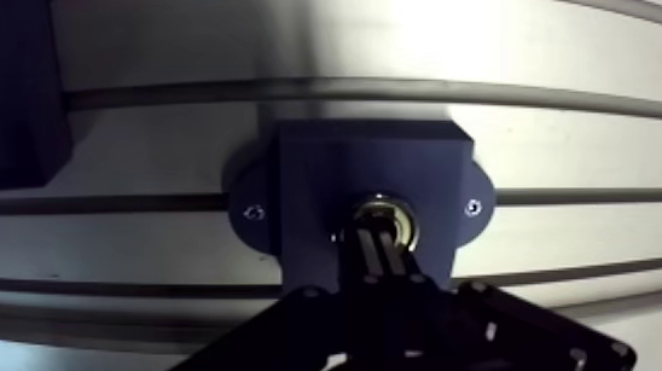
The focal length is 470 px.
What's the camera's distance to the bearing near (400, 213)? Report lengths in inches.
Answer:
I'd estimate 7.0 inches.
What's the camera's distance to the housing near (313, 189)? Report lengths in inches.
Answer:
I'd estimate 6.9 inches.
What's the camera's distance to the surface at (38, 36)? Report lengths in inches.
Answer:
I'd estimate 5.8 inches.
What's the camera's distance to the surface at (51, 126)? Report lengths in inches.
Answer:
I'd estimate 6.3 inches.
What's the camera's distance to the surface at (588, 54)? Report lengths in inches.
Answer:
I'd estimate 7.3 inches.
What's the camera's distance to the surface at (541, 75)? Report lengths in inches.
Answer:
I'd estimate 7.4 inches.
